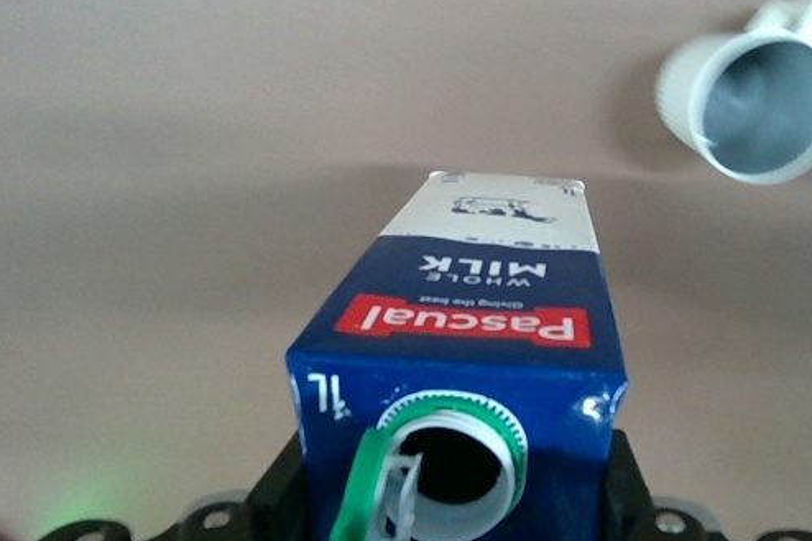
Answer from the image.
Q1. Does the end effector need a leftward or rightward shift to align with the cup at x=753, y=97?
A1. right

Q2. would 130 mm of forward travel leave the gripper short of the cup at x=753, y=97
(yes/no)
A2. yes

Q3. Need the vertical delta between the gripper's pointing axis and the cup at x=753, y=97 in tool coordinates. (Unit: mm) No need to be exact. Number only. Use signs: + is up.
A3. 133

